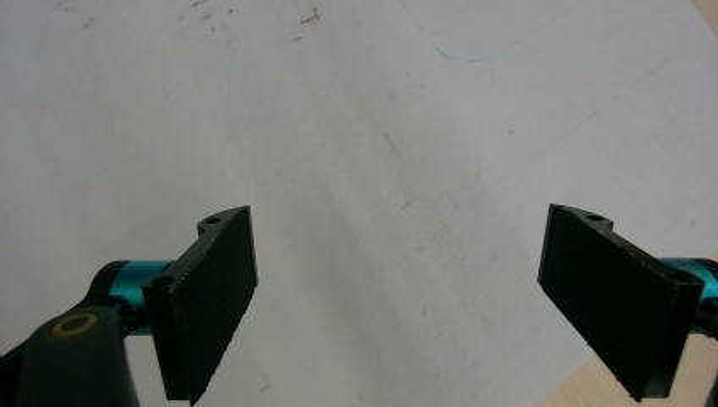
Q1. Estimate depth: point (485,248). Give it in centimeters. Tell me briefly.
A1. It's about 23.1 cm away.

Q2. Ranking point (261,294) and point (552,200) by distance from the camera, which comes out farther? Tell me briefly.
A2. Point (552,200).

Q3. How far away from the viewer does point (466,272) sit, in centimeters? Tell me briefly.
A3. Roughly 22.8 cm.

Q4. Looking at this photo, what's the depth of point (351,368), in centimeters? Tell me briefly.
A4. 21.0 cm.

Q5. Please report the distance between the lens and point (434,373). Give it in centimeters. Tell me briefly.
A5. Roughly 21.6 cm from the viewpoint.

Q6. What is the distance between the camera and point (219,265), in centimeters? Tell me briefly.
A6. I'd estimate 8.0 cm.

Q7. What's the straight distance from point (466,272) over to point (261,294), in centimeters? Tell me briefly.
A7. Around 12.4 cm, point to point.

